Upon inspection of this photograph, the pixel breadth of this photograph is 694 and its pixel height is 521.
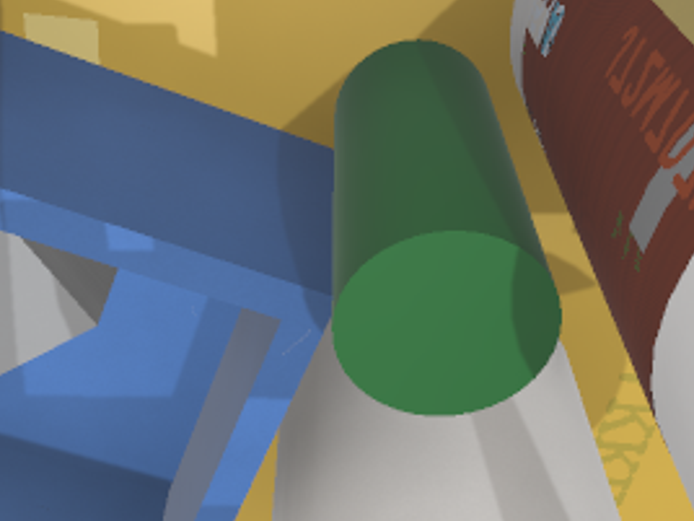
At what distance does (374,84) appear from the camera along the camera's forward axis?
0.175 metres

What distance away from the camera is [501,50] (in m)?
0.190

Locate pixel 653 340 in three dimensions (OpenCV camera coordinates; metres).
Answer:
(0.033, 0.009, 0.099)

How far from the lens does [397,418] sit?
17.7 cm

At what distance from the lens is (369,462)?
0.170m

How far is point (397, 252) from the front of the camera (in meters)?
0.125

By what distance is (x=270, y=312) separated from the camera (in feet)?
0.503

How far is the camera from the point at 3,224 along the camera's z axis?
14.4cm

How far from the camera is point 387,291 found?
0.420 ft
